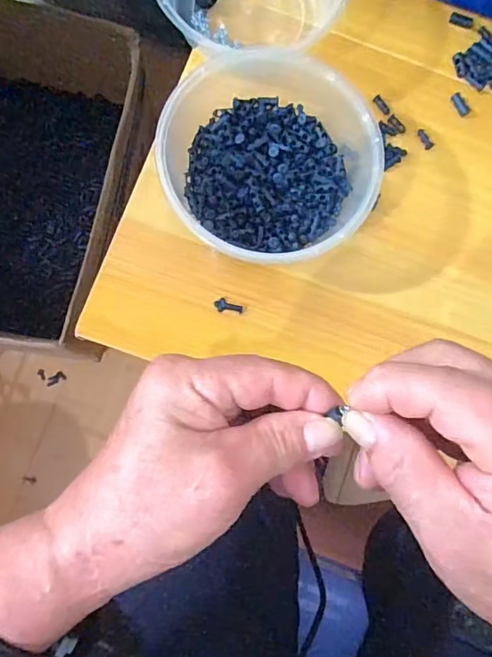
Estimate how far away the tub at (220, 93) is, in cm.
33.9
